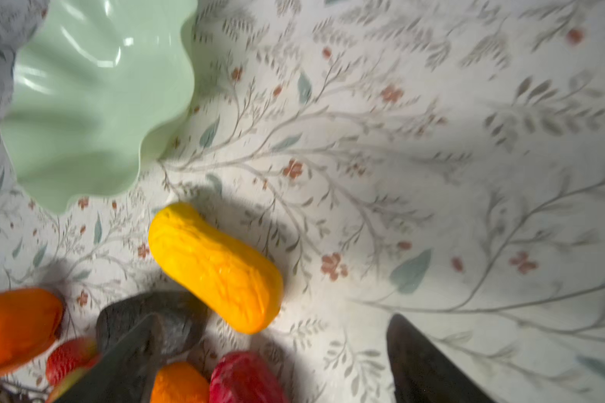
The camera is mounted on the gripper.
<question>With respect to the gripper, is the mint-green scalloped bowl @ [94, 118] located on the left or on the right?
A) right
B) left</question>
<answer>B</answer>
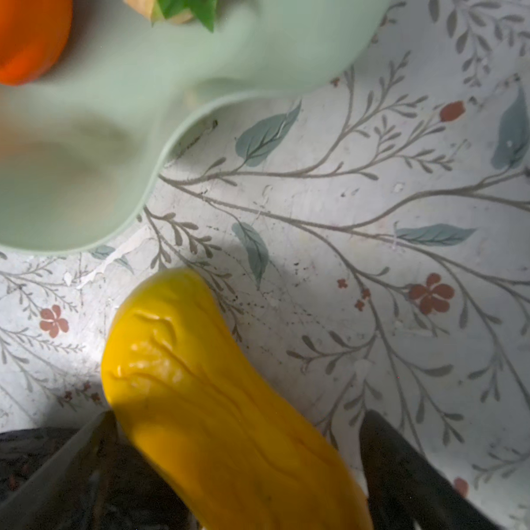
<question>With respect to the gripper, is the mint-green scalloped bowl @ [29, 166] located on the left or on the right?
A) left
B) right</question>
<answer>A</answer>
